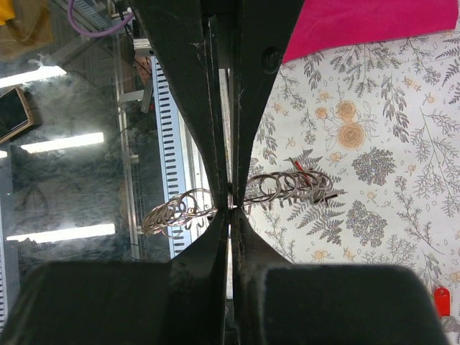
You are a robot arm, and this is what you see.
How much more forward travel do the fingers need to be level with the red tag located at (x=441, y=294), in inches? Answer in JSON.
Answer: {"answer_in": 1.9}
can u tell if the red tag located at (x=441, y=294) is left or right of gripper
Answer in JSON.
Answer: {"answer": "right"}
